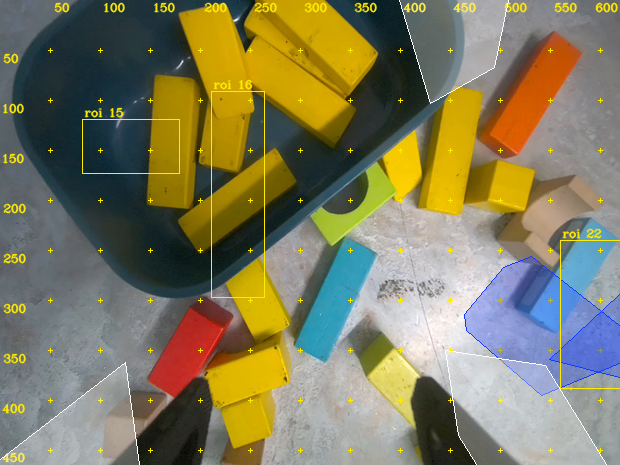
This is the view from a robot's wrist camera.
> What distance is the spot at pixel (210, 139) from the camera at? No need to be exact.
Looks like 20 cm.
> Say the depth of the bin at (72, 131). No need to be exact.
The camera is 17 cm from the bin at (72, 131).
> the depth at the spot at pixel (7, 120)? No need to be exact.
It's about 21 cm away.
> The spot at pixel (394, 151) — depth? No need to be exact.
Roughly 19 cm from the viewpoint.
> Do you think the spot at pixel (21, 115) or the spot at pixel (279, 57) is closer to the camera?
That's the spot at pixel (21, 115).
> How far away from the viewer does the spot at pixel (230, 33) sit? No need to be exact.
Roughly 18 cm from the viewpoint.
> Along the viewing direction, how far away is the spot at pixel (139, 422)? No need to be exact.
Approximately 19 cm.
